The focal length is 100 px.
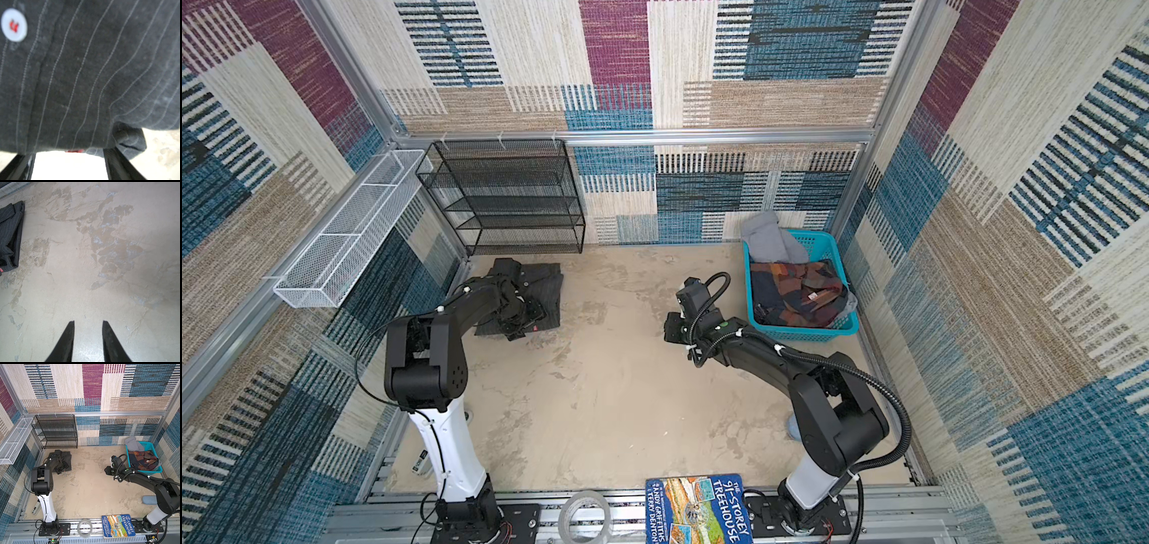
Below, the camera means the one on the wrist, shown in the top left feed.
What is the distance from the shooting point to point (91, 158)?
0.416 feet

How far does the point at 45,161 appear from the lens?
0.345 feet

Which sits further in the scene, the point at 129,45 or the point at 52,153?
the point at 52,153

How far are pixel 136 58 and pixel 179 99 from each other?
44mm

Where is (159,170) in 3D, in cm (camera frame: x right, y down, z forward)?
(10.1, 11.3, 17.9)

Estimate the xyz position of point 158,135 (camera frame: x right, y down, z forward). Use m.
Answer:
(0.087, 0.056, 0.155)

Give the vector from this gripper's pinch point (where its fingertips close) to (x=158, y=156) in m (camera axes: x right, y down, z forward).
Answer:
(0.115, 0.040, 0.076)

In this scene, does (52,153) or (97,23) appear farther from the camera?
(52,153)

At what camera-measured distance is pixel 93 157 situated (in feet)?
0.420

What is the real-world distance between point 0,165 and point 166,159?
0.219 meters

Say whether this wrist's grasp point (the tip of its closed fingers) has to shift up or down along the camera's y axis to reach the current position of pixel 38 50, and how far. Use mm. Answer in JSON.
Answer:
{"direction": "up", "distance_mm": 65}

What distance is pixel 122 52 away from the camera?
5.7 cm

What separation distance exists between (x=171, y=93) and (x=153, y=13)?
4.6 centimetres

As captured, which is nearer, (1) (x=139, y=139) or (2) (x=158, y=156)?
(1) (x=139, y=139)

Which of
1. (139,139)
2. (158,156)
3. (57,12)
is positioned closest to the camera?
(57,12)

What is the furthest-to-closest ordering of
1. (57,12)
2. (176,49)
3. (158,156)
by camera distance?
(158,156)
(176,49)
(57,12)

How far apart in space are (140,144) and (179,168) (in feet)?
0.489

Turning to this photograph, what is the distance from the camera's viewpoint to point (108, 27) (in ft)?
0.167

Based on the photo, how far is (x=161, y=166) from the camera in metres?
0.178

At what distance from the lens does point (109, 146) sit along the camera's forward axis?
0.245 ft

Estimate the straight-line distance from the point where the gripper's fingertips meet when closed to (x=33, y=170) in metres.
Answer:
0.056

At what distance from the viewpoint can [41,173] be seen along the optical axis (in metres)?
0.108

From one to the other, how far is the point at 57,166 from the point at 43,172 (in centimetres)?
1.7

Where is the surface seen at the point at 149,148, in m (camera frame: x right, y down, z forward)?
(0.079, 0.074, 0.158)

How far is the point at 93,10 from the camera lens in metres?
0.046

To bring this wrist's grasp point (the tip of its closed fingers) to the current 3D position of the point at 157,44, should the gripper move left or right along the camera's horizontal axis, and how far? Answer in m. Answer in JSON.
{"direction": "right", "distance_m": 0.055}

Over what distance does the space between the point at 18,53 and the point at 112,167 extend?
0.320 feet
